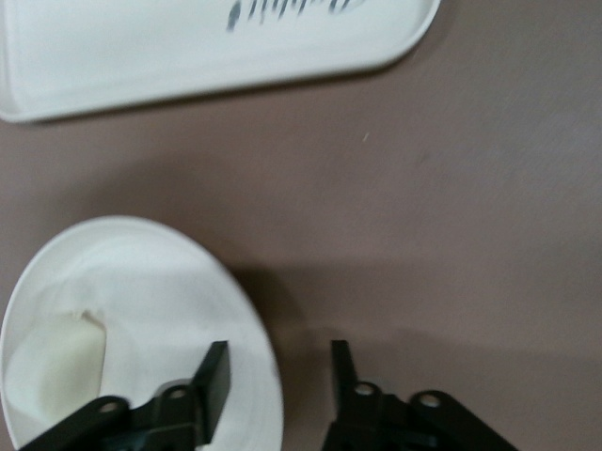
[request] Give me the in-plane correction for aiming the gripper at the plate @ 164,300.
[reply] 6.7 cm to the left, then 1.4 cm up
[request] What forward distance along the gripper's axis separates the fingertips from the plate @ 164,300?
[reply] 4.2 cm
